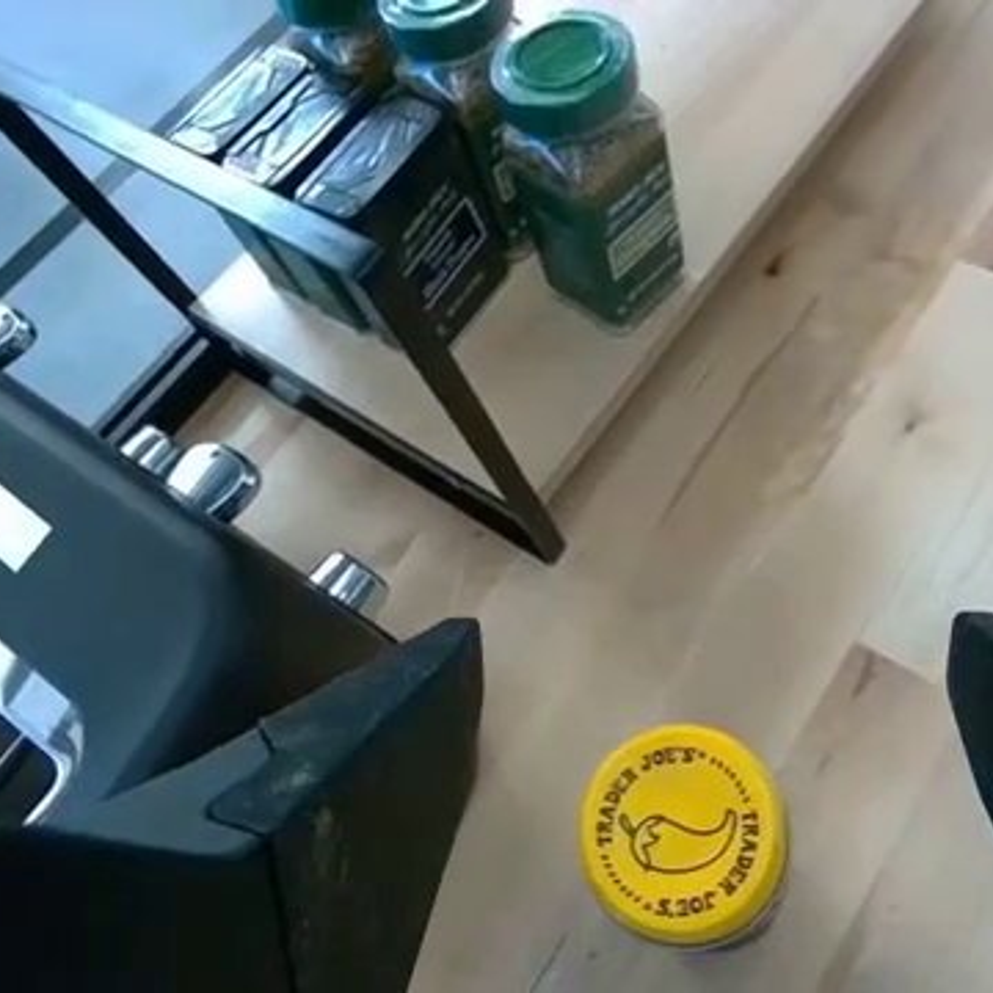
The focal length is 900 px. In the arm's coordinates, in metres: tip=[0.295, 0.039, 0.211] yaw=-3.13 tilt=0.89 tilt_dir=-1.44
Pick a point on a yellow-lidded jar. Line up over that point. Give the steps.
Yellow-lidded jar: pixel (682, 831)
Going straight down, the gripper lands at: (742, 831)
Offset right in the image ≈ -0.014 m
Offset up in the image ≈ 0.001 m
Image right, in the arm's axes = (cos(yaw), sin(yaw)) = (cos(-3.13), sin(-3.13)) = (-1.000, -0.012)
Image up, in the arm's axes = (-sin(yaw), cos(yaw)) = (0.012, -1.000)
Move = offset right · image right + offset up · image up = -0.014 · (-1.000, -0.012) + 0.001 · (0.012, -1.000) = (0.014, -0.001) m
Goal = tip + move = (0.295, 0.039) + (0.014, -0.001) = (0.309, 0.038) m
Length of the move = √(0.014² + (-0.001)²) = 0.014 m
Lined up before moving (within 0.02 m)? 0.014 < 0.02, so yes
